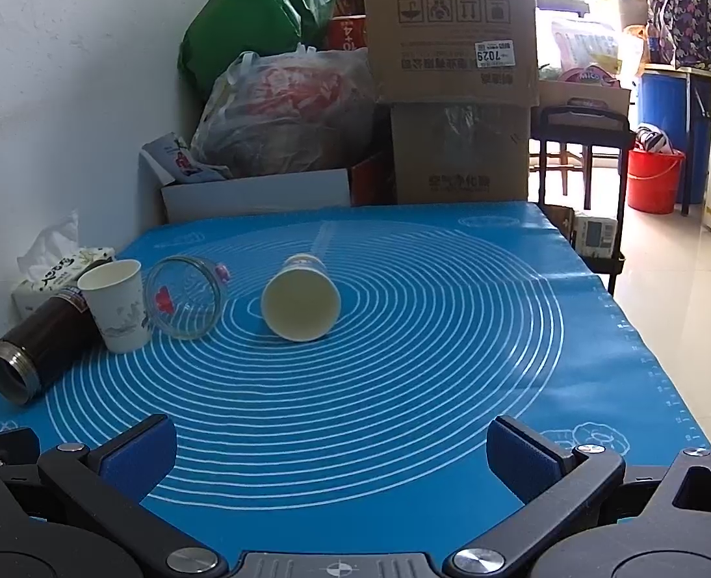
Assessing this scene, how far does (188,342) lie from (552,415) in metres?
0.326

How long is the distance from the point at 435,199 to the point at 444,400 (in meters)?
0.540

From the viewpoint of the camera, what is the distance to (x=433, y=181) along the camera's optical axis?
0.802 meters

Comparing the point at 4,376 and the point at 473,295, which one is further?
the point at 473,295

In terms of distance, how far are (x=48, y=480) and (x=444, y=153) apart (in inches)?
30.75

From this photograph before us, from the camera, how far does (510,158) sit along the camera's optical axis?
2.485ft

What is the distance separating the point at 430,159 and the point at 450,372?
0.513m

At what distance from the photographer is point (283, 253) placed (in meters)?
0.629

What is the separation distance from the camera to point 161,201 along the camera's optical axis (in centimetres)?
86.2

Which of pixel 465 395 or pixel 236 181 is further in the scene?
pixel 236 181

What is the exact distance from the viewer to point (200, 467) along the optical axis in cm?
29.1

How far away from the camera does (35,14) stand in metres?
0.477

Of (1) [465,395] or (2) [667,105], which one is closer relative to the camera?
(1) [465,395]

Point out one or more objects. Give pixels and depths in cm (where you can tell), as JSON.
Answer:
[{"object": "clear glass", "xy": [185, 297]}, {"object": "white paper cup", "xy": [116, 313], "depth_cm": 40.9}, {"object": "dark flask", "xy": [38, 341], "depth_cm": 36.3}, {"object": "tissue pack", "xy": [59, 270], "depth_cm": 50.5}, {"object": "blue mat", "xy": [406, 370], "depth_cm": 37.1}]

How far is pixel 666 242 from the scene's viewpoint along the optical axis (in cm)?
168.4

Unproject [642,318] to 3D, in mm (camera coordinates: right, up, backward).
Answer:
(822, -78, -1218)

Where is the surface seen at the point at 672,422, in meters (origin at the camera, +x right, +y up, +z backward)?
(0.223, -0.090, -0.278)

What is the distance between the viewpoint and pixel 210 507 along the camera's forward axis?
260 mm
